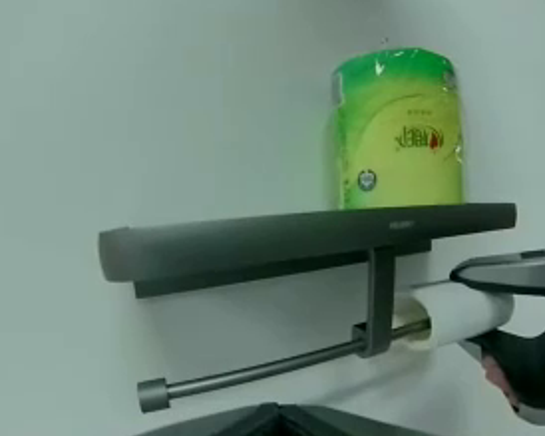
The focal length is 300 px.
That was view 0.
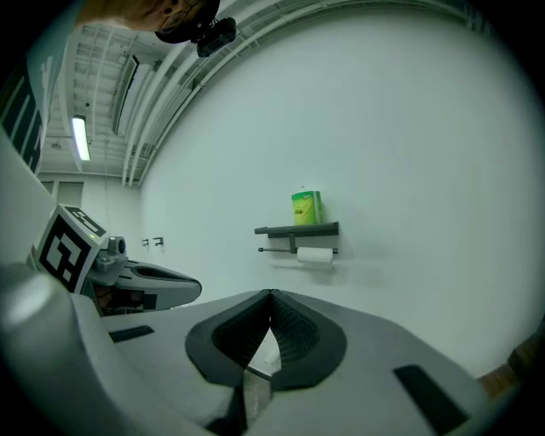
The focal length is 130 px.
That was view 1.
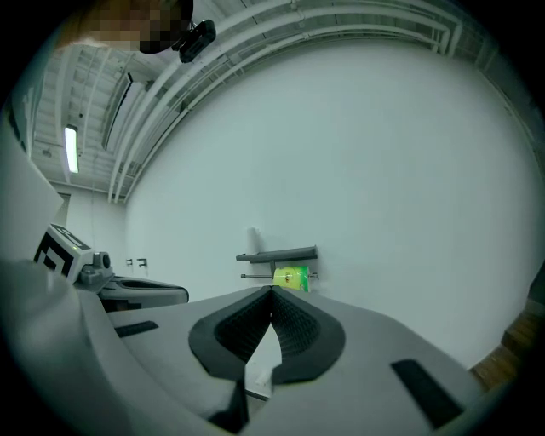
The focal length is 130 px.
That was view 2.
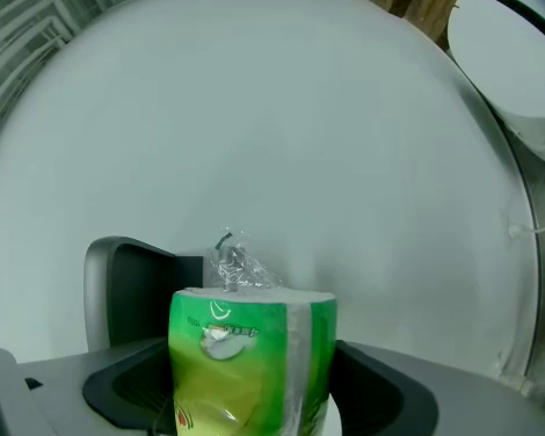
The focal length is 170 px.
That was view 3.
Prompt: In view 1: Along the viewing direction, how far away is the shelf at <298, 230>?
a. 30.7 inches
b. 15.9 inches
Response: b

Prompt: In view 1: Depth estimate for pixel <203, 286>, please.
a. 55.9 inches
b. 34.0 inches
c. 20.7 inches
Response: b

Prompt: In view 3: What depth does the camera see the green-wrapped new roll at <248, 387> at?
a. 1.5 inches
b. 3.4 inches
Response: a

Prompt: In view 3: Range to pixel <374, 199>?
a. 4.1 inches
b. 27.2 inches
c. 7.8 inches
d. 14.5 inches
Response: c

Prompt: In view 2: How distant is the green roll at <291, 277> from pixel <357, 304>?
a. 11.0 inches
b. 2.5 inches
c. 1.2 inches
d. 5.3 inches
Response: a

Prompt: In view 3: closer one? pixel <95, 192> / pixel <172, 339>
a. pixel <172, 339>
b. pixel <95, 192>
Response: a

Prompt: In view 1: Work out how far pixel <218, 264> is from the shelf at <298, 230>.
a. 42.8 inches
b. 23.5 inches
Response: b

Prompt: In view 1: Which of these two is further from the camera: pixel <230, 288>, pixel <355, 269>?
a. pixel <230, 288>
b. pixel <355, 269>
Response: a

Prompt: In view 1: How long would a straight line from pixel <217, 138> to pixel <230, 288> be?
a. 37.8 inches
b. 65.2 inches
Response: a

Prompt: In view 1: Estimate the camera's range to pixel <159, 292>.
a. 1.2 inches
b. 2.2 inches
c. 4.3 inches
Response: c

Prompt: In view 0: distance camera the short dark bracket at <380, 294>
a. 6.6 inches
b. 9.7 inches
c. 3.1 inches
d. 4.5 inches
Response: a

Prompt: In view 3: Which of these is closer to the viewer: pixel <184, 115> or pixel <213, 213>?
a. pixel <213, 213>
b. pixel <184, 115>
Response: a

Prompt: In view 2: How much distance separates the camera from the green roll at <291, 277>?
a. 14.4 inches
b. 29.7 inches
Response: a

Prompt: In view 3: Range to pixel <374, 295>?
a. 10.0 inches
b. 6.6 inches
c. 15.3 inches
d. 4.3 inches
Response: b

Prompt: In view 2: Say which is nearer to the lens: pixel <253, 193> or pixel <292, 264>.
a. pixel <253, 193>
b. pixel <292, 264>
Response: b

